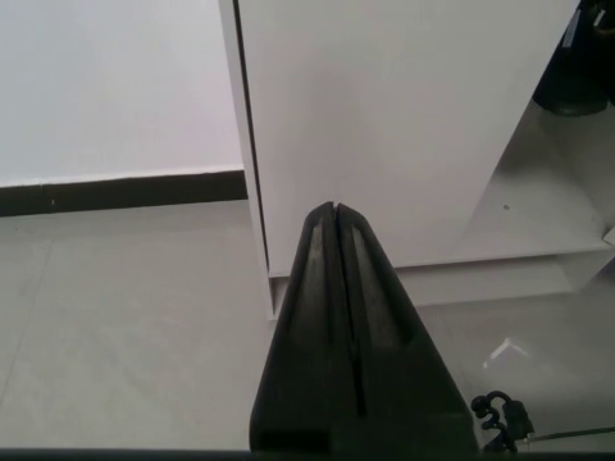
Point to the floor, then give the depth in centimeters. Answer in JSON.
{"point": [85, 346], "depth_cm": 54}
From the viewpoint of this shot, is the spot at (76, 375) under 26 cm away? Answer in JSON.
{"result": false}
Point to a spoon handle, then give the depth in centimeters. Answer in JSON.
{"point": null, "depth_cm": null}
